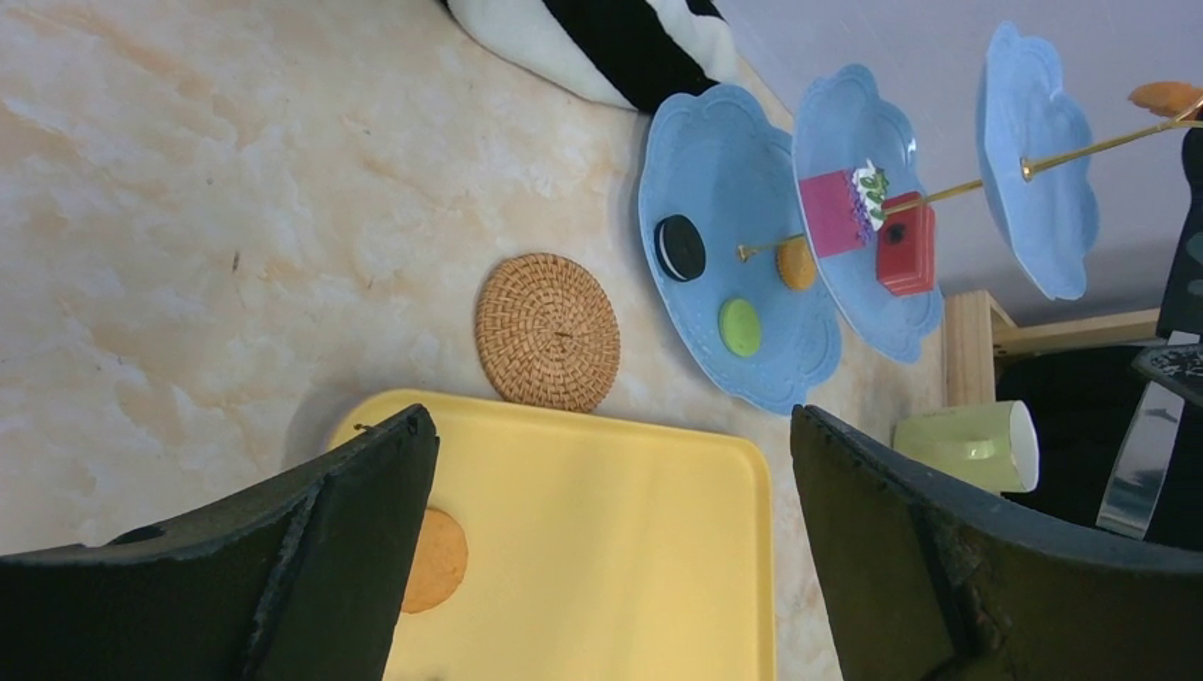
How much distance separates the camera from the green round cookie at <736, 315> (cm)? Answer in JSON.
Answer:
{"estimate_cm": 46.1}
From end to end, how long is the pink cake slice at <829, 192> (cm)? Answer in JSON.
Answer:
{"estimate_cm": 4.6}
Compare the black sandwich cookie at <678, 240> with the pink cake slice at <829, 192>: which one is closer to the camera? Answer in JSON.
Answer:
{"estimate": "pink cake slice"}
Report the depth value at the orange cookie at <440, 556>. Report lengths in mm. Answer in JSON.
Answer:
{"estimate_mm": 271}
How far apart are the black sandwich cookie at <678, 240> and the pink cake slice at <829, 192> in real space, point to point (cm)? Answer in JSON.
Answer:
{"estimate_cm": 11.2}
